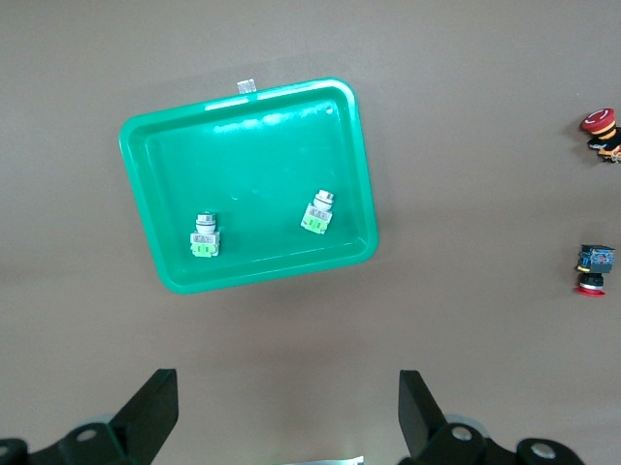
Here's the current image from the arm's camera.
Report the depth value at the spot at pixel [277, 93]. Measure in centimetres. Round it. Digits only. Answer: 50
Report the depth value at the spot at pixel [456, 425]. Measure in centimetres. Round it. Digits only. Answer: 11
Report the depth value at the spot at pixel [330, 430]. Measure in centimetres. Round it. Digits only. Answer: 66
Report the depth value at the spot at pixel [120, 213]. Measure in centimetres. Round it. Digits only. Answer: 57
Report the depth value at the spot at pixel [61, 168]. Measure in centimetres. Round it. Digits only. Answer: 55
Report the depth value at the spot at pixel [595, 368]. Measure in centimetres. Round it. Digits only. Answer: 64
